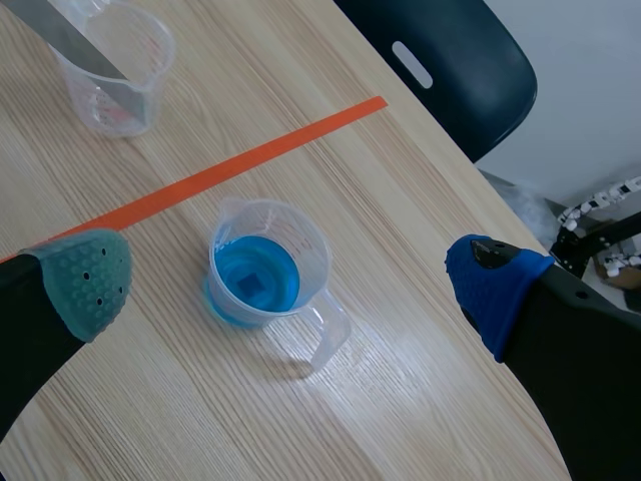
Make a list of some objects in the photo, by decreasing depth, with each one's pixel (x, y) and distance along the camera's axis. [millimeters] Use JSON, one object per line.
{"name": "dark blue chair", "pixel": [484, 87], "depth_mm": 653}
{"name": "clear plastic measuring cup", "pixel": [139, 45], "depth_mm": 362}
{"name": "clear plastic measuring cup", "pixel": [269, 261], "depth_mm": 354}
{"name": "blue liquid", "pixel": [259, 272], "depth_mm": 351}
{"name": "orange tape strip", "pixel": [124, 216], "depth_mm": 346}
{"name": "metal blade", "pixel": [41, 16], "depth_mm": 279}

